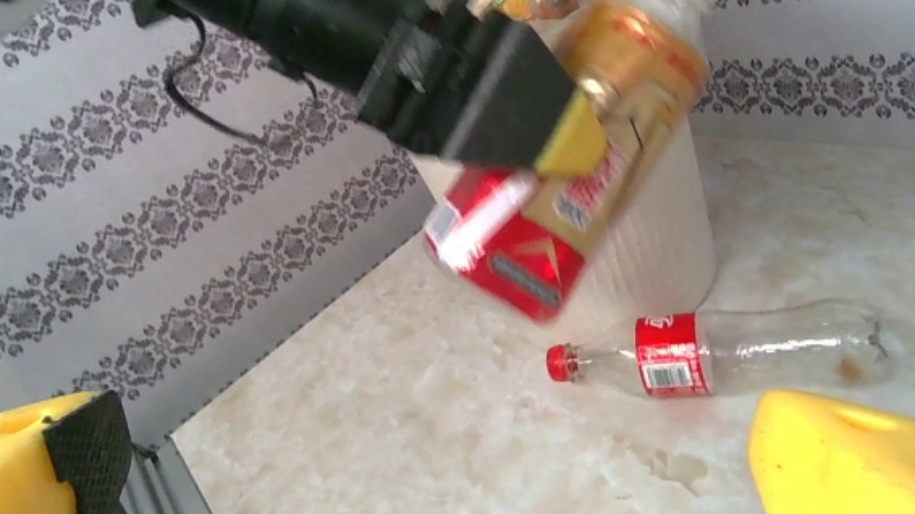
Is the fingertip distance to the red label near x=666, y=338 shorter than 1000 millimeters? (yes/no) Yes.
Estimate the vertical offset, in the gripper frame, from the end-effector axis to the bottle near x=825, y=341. Down 214 millimeters.
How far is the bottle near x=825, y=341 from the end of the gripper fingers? About 437 millimeters.
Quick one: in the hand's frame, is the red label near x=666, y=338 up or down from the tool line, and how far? Down 241 millimeters.
